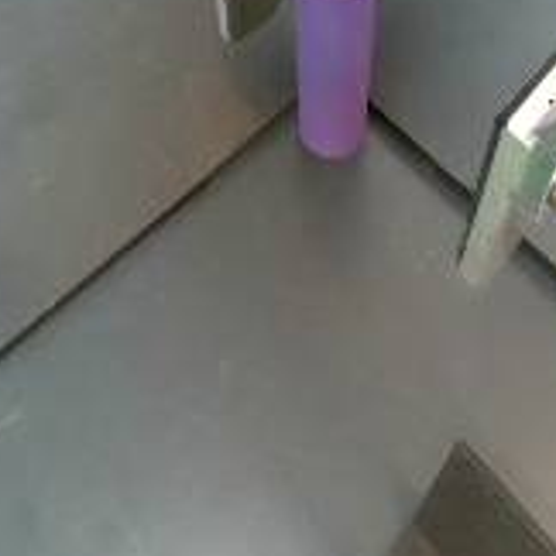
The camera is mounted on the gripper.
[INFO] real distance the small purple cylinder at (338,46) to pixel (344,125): 5.0 centimeters.
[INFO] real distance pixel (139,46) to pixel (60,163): 7.2 centimeters.
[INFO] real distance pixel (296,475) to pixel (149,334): 10.8 centimeters.
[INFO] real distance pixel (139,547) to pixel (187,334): 9.0 centimeters.
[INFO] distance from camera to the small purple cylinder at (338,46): 31.2 centimeters.
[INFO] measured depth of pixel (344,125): 35.4 centimeters.
